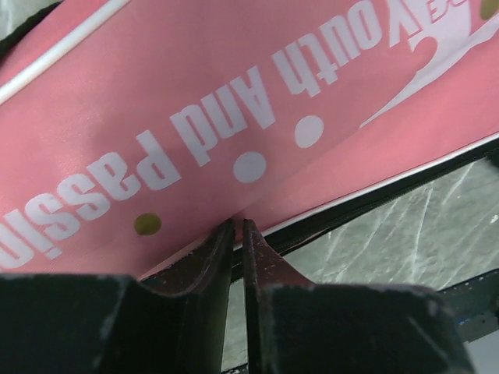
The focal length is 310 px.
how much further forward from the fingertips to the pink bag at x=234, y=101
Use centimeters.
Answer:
1.8 centimeters
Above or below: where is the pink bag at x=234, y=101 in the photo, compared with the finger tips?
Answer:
above
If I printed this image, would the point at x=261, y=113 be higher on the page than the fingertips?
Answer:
yes
